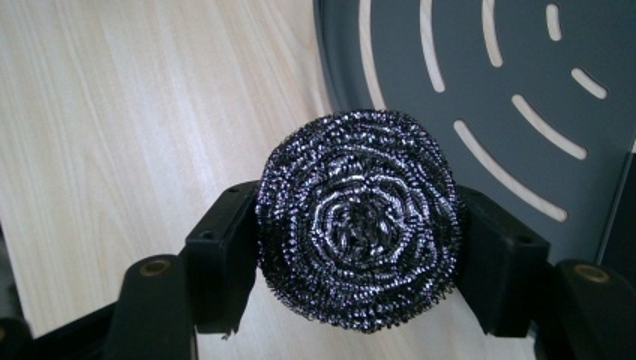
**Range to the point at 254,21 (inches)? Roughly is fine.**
9 inches

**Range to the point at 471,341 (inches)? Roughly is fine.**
8 inches

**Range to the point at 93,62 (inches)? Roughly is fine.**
9 inches

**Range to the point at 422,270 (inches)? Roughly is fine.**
3 inches

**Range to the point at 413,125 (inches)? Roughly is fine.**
3 inches

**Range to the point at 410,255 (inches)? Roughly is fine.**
3 inches

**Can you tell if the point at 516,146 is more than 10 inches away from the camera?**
No

